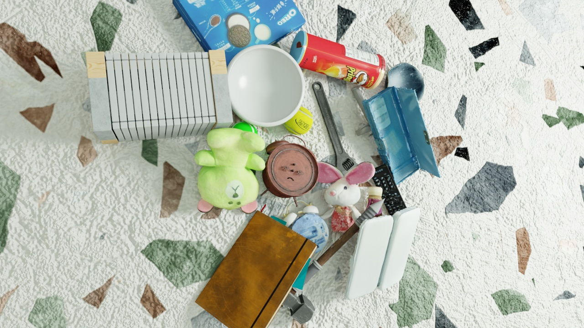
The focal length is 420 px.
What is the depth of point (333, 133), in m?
0.999
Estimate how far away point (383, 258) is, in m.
0.910
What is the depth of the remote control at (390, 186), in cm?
102.2
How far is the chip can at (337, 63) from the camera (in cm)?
98.1
